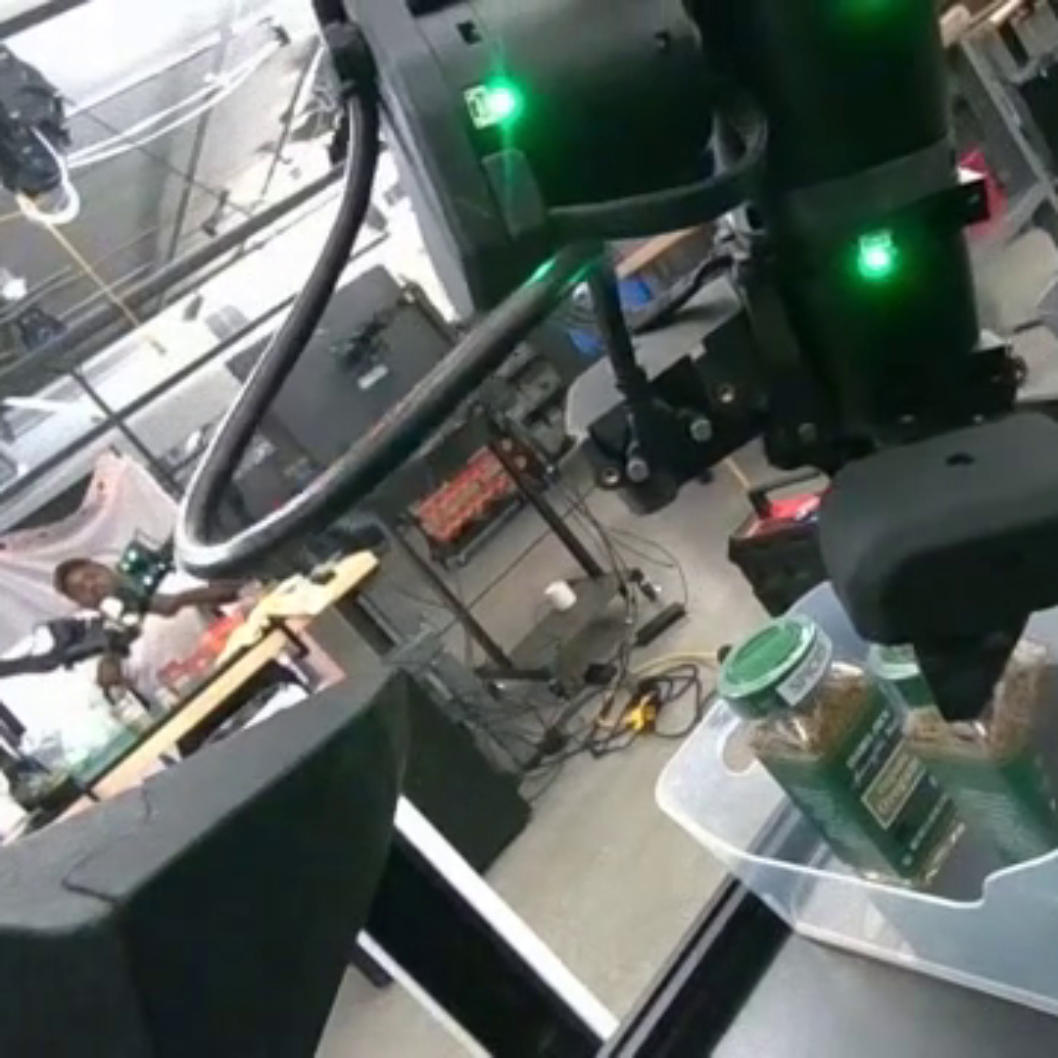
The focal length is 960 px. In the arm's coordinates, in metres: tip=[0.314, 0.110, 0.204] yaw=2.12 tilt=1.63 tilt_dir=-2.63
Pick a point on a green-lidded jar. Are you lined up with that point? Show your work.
Green-lidded jar: at (844, 765)
Where the gripper would land if lowered straight down: below the image
Error right in the image: about -0.019 m
Error up in the image: about 0.206 m
Image right, in the arm's axes = (cos(yaw), sin(yaw)) = (cos(2.12), sin(2.12)) = (-0.522, 0.853)
Image up, in the arm's axes = (-sin(yaw), cos(yaw)) = (-0.853, -0.522)
Move = error right * image right + error up * image up = -0.019 * (-0.522, 0.853) + 0.206 * (-0.853, -0.522) = (-0.166, -0.124) m
Goal = tip + move = (0.314, 0.110) + (-0.166, -0.124) = (0.148, -0.014) m
Distance to move = sqrt((-0.166)^2 + (-0.124)^2) = 0.207 m
Lined up (within 0.02 m)? 0.207 >= 0.02, so no
